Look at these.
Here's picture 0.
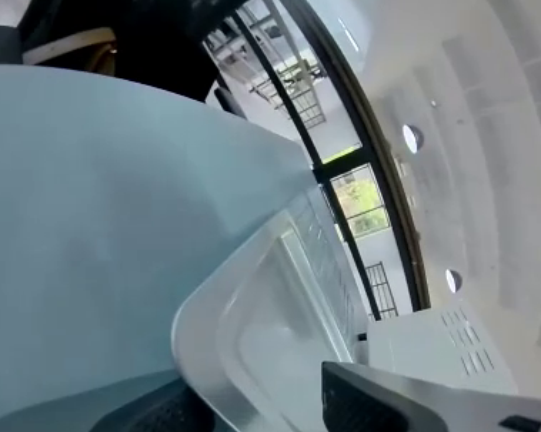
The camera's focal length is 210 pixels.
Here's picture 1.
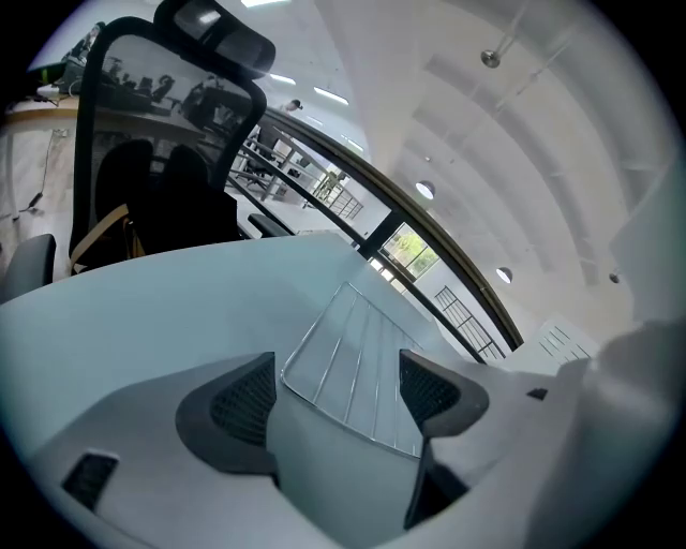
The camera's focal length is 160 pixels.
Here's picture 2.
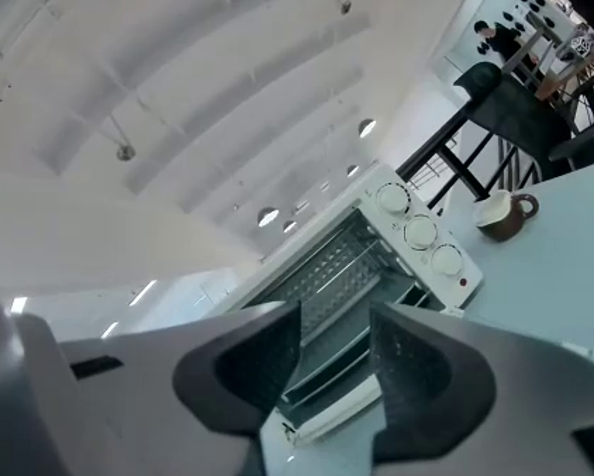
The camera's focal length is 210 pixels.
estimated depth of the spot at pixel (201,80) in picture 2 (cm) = 251.5
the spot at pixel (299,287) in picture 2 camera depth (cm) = 57.1
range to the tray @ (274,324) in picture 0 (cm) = 14.0
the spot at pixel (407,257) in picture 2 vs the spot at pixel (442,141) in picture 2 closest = spot at pixel (407,257) in picture 2
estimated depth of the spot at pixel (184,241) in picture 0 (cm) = 13.2
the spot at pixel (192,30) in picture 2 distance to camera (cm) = 172.6
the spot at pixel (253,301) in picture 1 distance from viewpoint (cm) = 14.2
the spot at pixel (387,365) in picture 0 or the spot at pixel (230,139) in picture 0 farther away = spot at pixel (387,365) in picture 0
